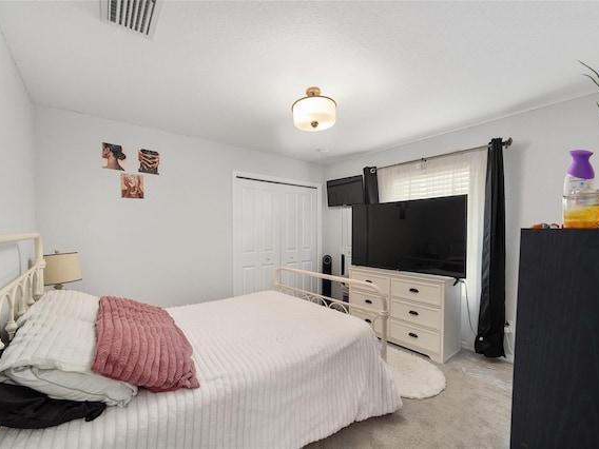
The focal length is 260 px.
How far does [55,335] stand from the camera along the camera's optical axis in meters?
0.99

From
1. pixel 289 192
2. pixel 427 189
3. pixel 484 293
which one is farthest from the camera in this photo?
pixel 289 192

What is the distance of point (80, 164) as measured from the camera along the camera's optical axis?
7.82ft

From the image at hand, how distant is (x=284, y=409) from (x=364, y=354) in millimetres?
632

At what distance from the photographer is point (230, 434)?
1098 mm

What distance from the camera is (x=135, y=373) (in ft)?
3.22

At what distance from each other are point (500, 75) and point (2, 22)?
9.75 feet

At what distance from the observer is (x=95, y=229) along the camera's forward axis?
2455 millimetres

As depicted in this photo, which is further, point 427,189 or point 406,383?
point 427,189

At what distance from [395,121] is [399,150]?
33.0 inches

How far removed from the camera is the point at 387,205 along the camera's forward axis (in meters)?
3.20

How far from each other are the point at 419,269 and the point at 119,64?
3.14 metres

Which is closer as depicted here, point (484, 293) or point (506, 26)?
point (506, 26)

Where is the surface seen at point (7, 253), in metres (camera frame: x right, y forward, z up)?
(-1.57, 1.37, -0.16)

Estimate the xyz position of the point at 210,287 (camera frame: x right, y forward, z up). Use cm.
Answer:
(-108, 316, -76)

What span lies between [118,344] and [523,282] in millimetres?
1511

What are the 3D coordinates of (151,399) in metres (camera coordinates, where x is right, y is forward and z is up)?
(-0.57, 1.00, -0.68)

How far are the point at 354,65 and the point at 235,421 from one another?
2076 mm

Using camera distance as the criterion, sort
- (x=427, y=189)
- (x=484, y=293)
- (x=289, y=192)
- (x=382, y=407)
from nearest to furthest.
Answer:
1. (x=382, y=407)
2. (x=484, y=293)
3. (x=427, y=189)
4. (x=289, y=192)

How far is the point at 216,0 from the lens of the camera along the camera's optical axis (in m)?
1.23

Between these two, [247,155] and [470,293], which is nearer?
[470,293]

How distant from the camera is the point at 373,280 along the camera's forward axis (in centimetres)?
313

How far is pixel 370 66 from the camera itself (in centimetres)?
174
